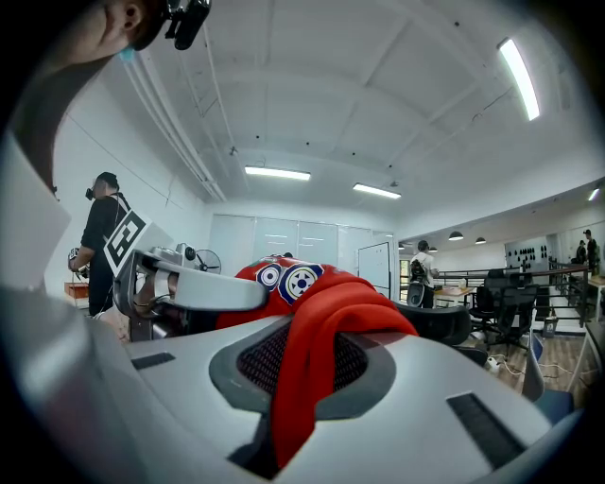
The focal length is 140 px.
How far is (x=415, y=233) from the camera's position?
12.223 feet

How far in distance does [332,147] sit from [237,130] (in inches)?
83.11

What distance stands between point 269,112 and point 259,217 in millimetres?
2424

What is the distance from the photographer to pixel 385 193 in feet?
9.508

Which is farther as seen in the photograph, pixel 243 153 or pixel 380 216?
pixel 380 216

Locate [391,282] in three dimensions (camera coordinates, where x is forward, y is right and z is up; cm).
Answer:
(416.1, 283.5, -131.5)

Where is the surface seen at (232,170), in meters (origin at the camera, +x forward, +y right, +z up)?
(3.368, -1.969, 1.927)

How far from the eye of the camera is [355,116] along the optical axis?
2063 mm

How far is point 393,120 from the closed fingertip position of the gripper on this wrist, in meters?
3.453

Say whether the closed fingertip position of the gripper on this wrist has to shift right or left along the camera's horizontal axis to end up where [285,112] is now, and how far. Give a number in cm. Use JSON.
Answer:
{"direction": "left", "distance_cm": 36.3}

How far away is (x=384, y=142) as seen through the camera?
2.512 metres

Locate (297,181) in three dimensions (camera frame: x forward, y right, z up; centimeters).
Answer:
(393.6, -22.6, 176.8)

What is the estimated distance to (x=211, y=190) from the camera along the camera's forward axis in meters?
2.836

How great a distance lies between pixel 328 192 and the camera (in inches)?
162.86

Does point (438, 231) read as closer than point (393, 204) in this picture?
Yes

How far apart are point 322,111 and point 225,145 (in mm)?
2237

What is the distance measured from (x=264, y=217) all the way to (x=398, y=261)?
14.665 ft

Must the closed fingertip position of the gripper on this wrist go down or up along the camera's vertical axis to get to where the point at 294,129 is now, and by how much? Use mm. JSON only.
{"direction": "up", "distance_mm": 2346}

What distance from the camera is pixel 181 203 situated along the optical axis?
95.77 inches

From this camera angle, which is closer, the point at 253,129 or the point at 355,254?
the point at 253,129

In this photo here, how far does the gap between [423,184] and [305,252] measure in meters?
4.062

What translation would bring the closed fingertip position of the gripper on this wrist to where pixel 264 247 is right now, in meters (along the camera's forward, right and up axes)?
(3.413, -1.026, -0.079)

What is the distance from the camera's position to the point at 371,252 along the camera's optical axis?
313.6 centimetres

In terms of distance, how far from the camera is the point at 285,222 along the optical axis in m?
3.735

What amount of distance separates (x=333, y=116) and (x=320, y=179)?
174.6 cm
